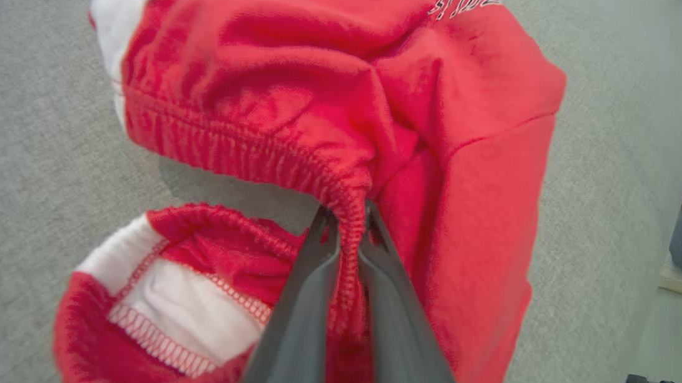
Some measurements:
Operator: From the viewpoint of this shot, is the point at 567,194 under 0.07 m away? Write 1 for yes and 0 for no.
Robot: 0
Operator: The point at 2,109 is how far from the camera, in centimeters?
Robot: 11.5 cm.
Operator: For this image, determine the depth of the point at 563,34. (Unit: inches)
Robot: 9.8 in.
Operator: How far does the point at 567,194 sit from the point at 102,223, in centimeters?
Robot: 21.8 cm.
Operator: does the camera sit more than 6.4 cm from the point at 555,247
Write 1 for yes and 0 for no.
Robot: 1
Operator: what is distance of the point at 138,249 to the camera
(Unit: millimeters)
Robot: 105 mm.
